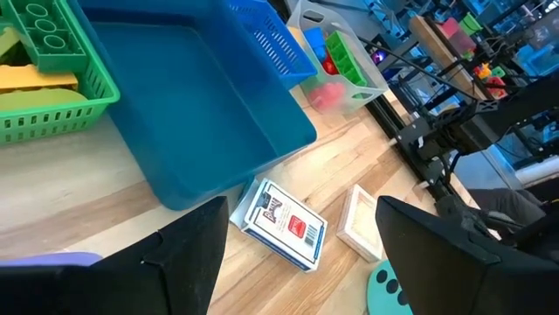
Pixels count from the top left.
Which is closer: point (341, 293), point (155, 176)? point (155, 176)
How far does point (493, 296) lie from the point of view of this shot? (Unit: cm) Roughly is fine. 6
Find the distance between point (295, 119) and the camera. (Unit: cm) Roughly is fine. 35
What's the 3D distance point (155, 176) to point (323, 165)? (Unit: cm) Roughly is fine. 25
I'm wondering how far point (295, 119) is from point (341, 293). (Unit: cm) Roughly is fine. 21
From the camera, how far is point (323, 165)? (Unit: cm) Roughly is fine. 43
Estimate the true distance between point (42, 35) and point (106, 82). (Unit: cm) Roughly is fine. 6
